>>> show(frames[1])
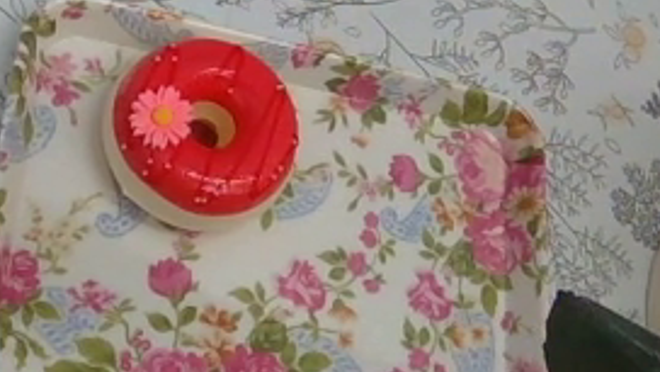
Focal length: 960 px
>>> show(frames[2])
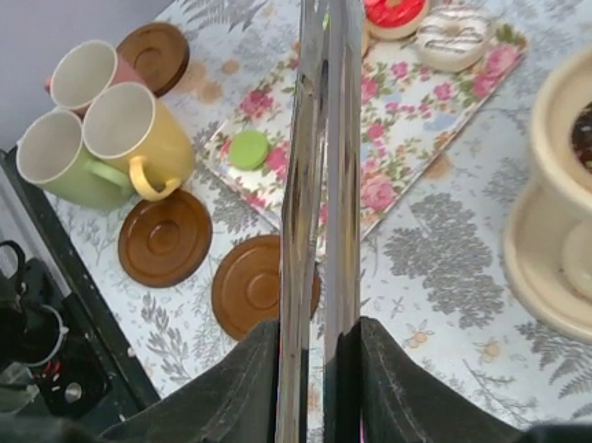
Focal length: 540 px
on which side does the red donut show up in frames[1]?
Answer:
Left.
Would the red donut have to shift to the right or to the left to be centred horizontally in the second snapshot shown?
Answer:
Left.
